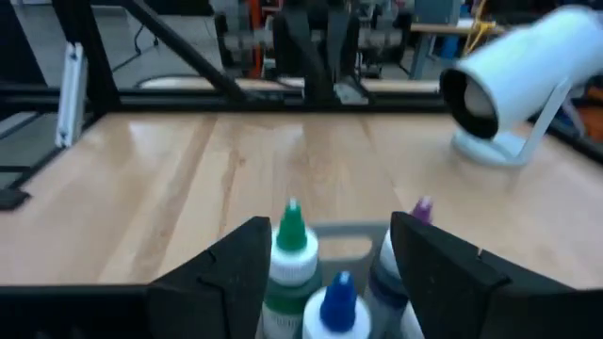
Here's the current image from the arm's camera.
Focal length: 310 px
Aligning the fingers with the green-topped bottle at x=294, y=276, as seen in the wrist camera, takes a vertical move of 42mm down.
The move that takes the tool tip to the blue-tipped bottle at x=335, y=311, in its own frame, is 2mm right, 34mm down and 6mm back.
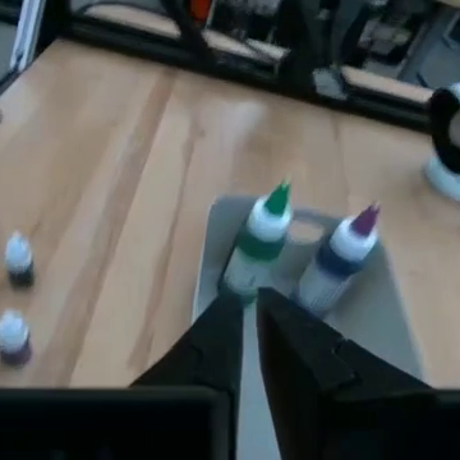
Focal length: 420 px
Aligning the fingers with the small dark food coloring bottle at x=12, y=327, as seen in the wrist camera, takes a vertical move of 85mm down.
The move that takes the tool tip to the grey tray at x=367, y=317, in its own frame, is 106mm right, 111mm down and 169mm forward.
